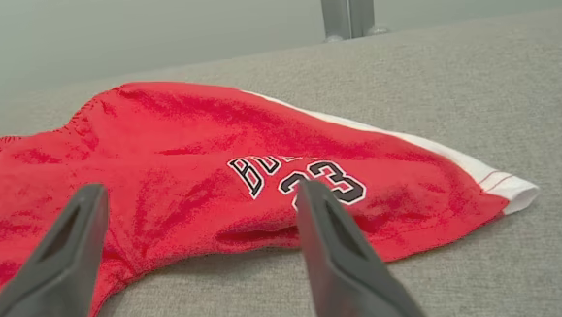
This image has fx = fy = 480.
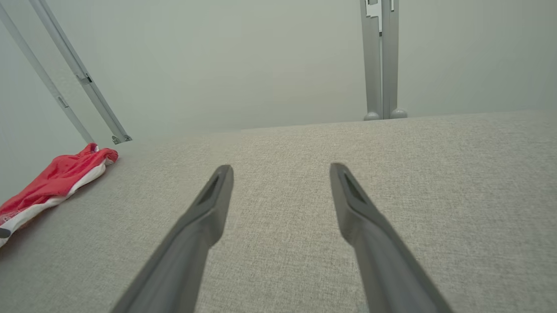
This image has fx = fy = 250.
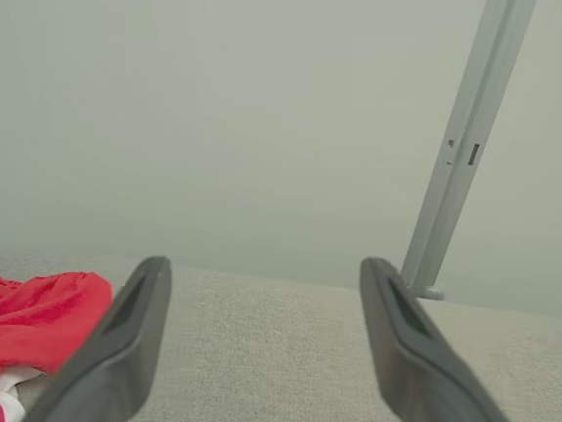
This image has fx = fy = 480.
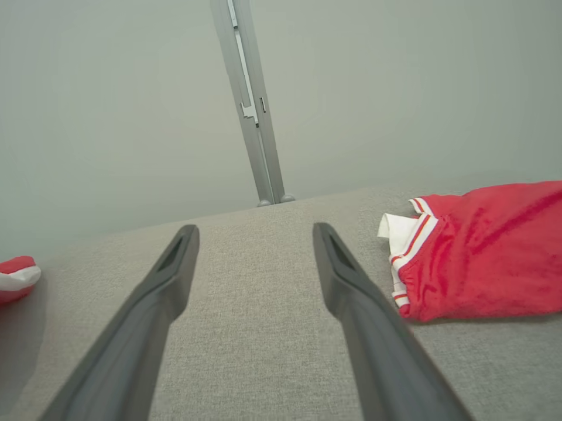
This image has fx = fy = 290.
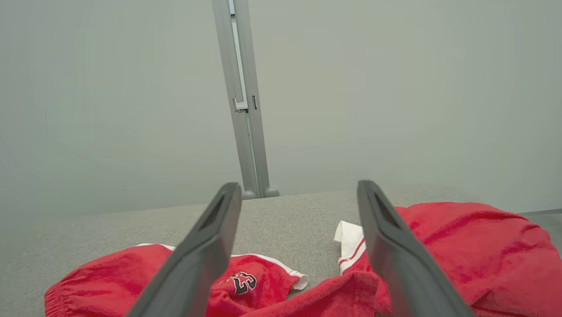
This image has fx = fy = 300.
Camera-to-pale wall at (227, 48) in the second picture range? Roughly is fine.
0.67 m
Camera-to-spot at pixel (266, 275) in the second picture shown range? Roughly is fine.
0.19 m
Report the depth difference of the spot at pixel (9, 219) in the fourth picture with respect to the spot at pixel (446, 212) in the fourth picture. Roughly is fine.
0.48 m
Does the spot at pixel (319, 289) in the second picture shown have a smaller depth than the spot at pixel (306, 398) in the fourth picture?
yep
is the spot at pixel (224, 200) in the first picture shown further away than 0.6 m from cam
nope
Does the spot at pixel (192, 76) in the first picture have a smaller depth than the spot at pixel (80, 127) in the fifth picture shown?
yep
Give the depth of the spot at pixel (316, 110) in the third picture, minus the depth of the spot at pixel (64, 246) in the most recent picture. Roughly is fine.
0.32 m
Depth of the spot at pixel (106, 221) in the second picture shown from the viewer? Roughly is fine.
0.30 m
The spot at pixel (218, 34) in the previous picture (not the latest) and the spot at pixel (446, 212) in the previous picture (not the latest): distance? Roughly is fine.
0.58 m
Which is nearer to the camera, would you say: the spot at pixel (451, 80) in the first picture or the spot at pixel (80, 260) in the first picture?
the spot at pixel (80, 260) in the first picture
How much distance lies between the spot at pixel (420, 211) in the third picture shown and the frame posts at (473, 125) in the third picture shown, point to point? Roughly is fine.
0.16 m
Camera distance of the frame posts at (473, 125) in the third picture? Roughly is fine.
0.78 m
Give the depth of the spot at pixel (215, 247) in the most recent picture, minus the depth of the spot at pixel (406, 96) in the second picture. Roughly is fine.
-0.52 m
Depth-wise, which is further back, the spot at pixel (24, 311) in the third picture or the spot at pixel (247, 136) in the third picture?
the spot at pixel (247, 136) in the third picture
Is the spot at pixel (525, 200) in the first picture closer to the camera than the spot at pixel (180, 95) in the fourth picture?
yep
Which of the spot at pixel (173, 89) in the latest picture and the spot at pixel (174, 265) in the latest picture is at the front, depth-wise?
the spot at pixel (174, 265) in the latest picture
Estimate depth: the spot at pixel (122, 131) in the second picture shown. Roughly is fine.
1.02 m
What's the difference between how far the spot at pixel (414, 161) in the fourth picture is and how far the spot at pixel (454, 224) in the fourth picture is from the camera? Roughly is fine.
0.47 m
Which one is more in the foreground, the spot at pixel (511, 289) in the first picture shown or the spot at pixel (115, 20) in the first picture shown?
the spot at pixel (511, 289) in the first picture shown
